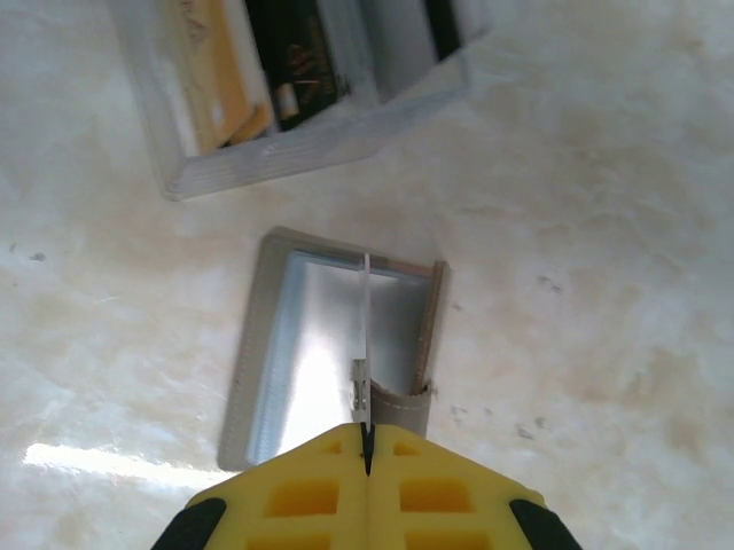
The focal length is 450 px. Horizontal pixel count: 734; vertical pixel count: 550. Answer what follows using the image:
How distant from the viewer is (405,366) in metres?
0.215

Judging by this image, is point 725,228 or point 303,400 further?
point 725,228

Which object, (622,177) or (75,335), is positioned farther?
(622,177)

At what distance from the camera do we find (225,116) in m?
0.162

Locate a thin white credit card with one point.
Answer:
(367,332)

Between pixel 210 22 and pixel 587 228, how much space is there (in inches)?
7.65

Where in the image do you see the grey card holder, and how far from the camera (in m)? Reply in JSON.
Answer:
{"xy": [270, 344], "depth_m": 0.203}

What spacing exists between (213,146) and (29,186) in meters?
0.081

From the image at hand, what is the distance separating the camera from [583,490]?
23.3cm

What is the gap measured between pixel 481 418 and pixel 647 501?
10.9 cm

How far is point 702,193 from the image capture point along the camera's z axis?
0.243 m

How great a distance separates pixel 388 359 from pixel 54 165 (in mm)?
166

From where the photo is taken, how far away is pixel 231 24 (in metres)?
0.145

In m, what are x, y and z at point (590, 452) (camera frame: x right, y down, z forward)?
(0.116, 0.090, 0.234)

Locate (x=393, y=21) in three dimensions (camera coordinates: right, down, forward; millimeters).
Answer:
(9, -89, 154)

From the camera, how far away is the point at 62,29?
185 millimetres

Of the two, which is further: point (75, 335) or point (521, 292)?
point (521, 292)

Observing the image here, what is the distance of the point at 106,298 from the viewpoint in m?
0.190

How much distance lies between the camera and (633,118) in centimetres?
23.4
